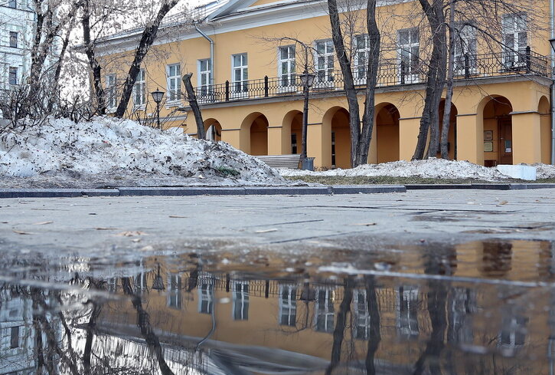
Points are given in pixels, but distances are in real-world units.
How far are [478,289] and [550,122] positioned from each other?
1005 inches

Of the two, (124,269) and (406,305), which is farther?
(124,269)

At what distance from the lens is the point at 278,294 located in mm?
1559

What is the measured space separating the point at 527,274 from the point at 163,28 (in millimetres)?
20698

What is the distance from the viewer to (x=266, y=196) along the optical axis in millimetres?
8235

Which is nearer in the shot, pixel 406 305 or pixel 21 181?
pixel 406 305

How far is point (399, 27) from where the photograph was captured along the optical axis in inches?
1077

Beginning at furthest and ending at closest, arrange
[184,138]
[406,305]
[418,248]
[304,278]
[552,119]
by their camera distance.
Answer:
[552,119]
[184,138]
[418,248]
[304,278]
[406,305]

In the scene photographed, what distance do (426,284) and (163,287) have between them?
65 centimetres

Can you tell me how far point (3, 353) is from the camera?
1.07 metres

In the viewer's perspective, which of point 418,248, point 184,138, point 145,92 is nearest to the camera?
point 418,248

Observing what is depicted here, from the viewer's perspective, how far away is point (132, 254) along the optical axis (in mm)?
2313

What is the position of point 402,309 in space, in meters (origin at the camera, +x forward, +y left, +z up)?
(1.37, -0.25, -0.25)

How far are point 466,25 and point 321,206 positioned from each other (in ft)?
45.3

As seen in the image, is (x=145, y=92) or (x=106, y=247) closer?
(x=106, y=247)

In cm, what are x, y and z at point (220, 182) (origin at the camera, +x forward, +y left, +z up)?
(1025, 88, 7)

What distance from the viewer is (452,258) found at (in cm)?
219

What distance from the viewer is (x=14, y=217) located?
4.17 meters

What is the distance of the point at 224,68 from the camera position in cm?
3314

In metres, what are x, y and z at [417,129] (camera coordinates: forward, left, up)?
(26.51, -5.47, 2.25)

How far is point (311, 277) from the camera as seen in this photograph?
177 centimetres

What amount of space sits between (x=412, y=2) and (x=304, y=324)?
26.4 m

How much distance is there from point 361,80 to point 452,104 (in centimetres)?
391
